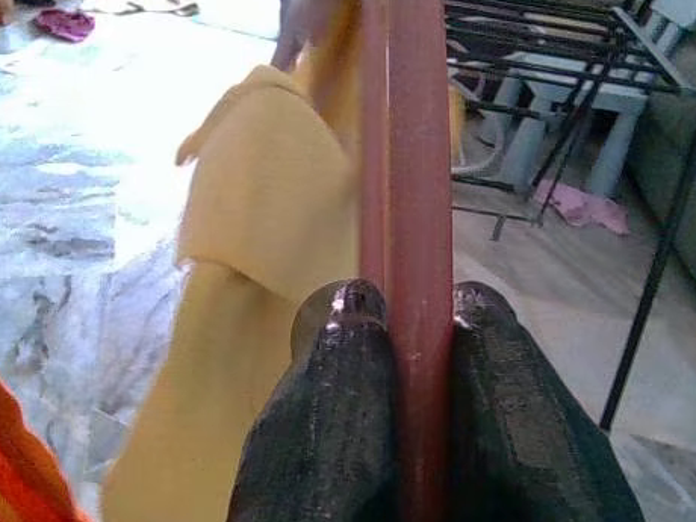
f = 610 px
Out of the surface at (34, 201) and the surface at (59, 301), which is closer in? The surface at (59, 301).
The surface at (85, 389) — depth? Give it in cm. 94.3 cm.
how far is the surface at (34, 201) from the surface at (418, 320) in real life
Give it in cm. 138.5 cm.
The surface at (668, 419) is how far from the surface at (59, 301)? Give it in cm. 108.5 cm.
